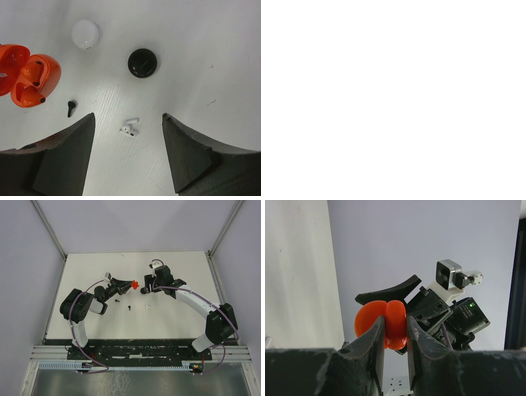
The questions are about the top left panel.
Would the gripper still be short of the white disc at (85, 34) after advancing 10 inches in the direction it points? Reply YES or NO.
NO
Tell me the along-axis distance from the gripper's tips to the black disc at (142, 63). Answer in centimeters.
12.5 centimeters
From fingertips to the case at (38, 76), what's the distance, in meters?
0.081 meters
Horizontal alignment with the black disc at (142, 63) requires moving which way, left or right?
Right
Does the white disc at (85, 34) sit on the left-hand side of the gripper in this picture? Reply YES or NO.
YES
